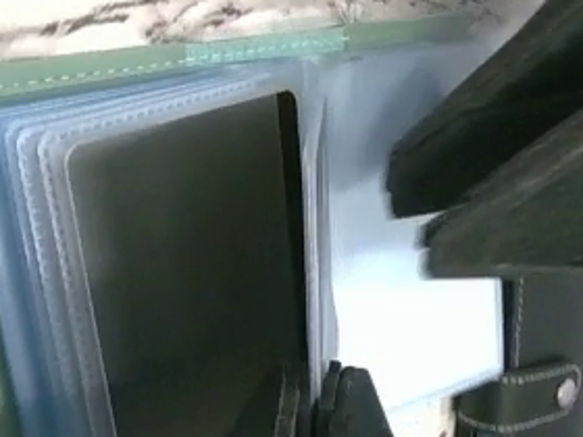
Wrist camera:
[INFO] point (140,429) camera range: 0.15 m
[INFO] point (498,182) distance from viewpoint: 0.15 m
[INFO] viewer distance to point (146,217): 0.14 m
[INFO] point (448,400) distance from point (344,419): 0.15 m
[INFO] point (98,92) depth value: 0.14 m
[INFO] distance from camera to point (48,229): 0.13 m
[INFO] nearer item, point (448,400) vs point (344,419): point (344,419)
